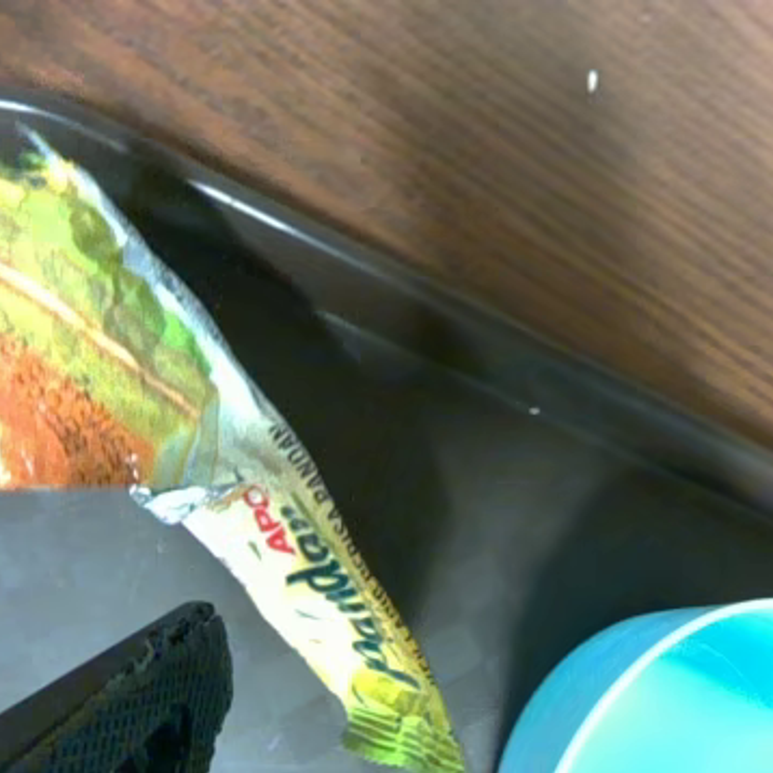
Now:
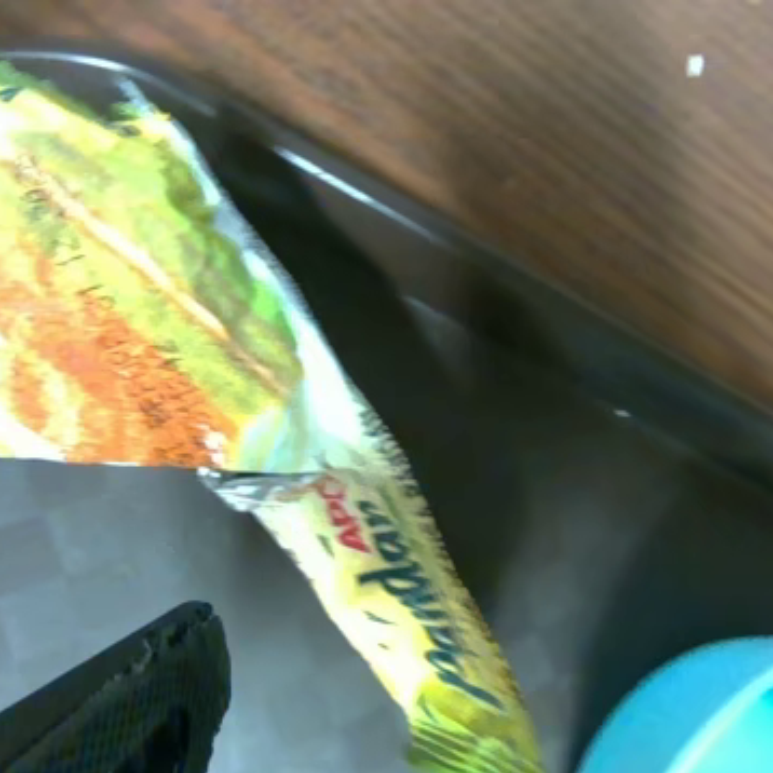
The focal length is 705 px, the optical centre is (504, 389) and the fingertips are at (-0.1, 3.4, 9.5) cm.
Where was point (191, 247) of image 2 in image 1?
[99, 286]
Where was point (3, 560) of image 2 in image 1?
out of view
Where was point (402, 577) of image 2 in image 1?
[325, 575]
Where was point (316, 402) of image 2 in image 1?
[229, 420]
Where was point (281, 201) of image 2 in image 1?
[198, 226]
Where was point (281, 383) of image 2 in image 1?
[193, 404]
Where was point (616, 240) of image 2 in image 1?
[521, 247]
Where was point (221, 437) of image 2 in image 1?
[137, 457]
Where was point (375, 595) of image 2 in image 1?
[303, 593]
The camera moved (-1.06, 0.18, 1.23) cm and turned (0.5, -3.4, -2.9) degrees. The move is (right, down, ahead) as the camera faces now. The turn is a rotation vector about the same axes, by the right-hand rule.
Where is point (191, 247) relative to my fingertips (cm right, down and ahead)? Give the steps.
Match in image 1: (99, 286)
Lens distortion: small, but the parallax is too slight for a reliable depth
Estimated depth ≈ 9.1 cm
Right of the camera = (x - centre x) × depth / focal length = (191 - 504) × 9.1 / 705 = -4.0 cm
Down from the camera = (y - centre y) × depth / focal length = (247 - 389) × 9.1 / 705 = -1.8 cm
Offset = (right, down, depth) - fingertips = (-4.0, -1.8, 9.1) - (-0.1, 3.4, 9.5) = (-3.9, -5.2, -0.4) cm
Is that point where the fingertips would close? no
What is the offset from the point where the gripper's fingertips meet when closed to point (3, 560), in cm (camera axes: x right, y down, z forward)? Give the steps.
Match in image 1: out of view, so can't triangulate
Estimated depth ≈ 13.3 cm
Right of the camera ≈ -9.6 cm
Down from the camera ≈ 3.3 cm
Offset = (right, down, depth) - fingertips = (-9.6, 3.3, 13.3) - (-0.1, 3.4, 9.5) = (-9.5, -0.1, 3.8) cm
Is that point where the fingertips would close? no
